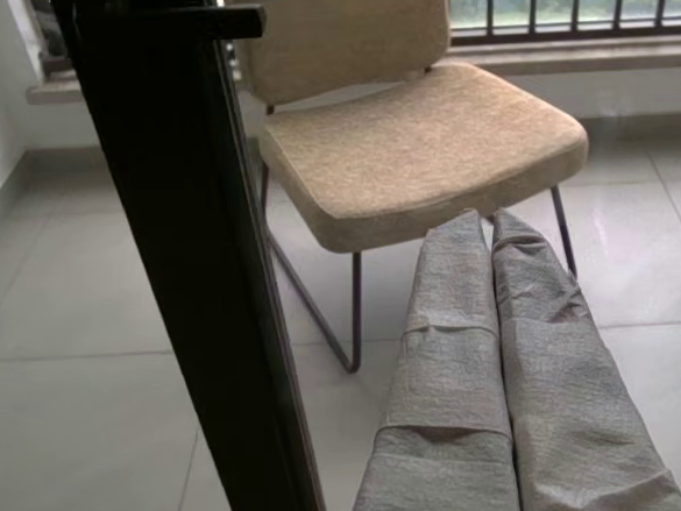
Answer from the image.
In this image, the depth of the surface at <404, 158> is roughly 1.6 m.
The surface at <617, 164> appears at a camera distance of 2.3 m.
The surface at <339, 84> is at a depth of 1.9 m.
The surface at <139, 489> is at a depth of 1.5 m.
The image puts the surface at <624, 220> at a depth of 2.0 m.
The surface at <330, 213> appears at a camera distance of 1.5 m.
